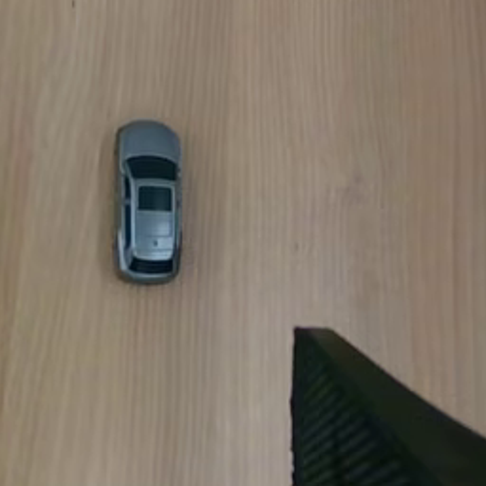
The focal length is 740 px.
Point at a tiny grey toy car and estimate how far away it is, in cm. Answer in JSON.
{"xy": [149, 147], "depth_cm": 30.0}
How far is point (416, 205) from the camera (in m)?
0.337
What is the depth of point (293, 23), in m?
0.348
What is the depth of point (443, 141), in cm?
34.9
